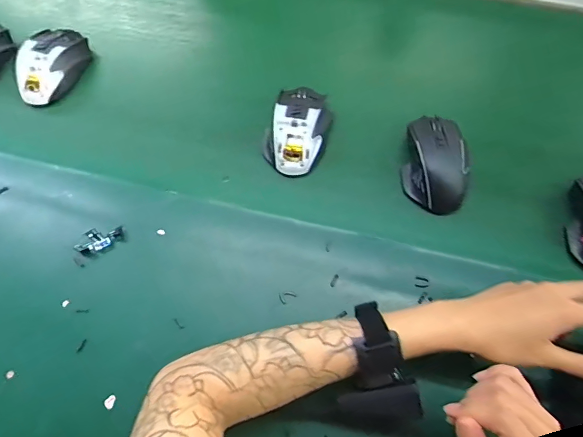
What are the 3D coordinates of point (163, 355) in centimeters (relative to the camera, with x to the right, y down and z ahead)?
(-12.6, 13.5, 42.1)

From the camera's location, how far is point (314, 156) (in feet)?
1.607

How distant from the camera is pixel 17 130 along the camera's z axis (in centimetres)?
56.7

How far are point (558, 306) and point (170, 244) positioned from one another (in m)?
0.380

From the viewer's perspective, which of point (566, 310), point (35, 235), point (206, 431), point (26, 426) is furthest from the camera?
point (35, 235)

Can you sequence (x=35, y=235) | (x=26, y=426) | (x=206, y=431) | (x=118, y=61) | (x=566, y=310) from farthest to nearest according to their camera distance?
1. (x=118, y=61)
2. (x=35, y=235)
3. (x=26, y=426)
4. (x=566, y=310)
5. (x=206, y=431)

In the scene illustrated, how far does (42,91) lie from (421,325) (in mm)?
537

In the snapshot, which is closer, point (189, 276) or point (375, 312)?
point (375, 312)

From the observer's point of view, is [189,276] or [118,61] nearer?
[189,276]

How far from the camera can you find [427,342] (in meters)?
0.341

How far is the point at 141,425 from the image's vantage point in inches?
12.05

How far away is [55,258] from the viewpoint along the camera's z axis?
46.7cm

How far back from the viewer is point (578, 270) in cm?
44.0

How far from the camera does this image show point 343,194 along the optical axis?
1.806 ft

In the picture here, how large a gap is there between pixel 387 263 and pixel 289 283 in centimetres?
10.5

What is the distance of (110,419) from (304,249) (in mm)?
247

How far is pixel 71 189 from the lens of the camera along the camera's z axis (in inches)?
20.12

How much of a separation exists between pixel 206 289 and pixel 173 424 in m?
0.172

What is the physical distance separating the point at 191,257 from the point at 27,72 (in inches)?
13.16

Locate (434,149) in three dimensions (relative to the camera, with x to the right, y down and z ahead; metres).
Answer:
(0.159, -0.076, 0.466)

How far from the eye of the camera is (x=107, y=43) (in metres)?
0.598

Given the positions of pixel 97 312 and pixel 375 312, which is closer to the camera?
pixel 375 312

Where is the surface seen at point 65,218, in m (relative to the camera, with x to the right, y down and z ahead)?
(-0.256, 0.000, 0.487)
